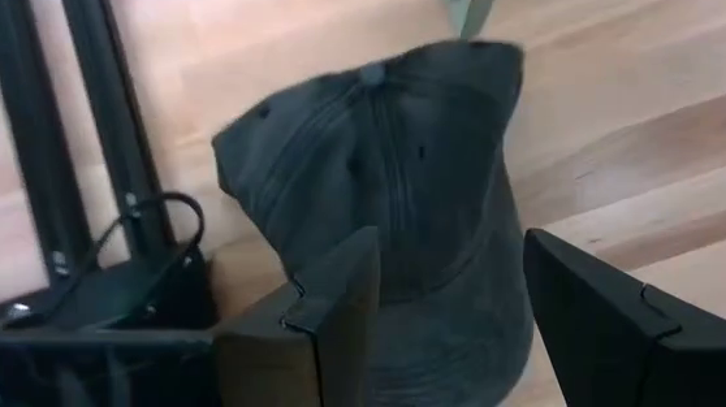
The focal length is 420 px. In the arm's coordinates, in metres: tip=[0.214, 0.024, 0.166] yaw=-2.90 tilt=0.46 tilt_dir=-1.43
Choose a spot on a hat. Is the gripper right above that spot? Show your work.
Hat: at (384, 186)
Spot straight below the gripper: (420, 236)
Gap right in the picture ~ -0.019 m
Gap up in the picture ~ 0.027 m
Picture right, in the arm's axes = (cos(yaw), sin(yaw)) = (cos(-2.90), sin(-2.90)) = (-0.971, -0.239)
Picture up, in the arm's axes = (-sin(yaw), cos(yaw)) = (0.239, -0.971)
Move = gap right * picture right + gap up * picture up = -0.019 * (-0.971, -0.239) + 0.027 * (0.239, -0.971) = (0.025, -0.022) m
Goal = tip + move = (0.214, 0.024) + (0.025, -0.022) = (0.239, 0.002) m
Distance to move = sqrt(0.025**2 + (-0.022)**2) = 0.033 m
Lined up (within 0.02 m)? 0.033 >= 0.02, so no
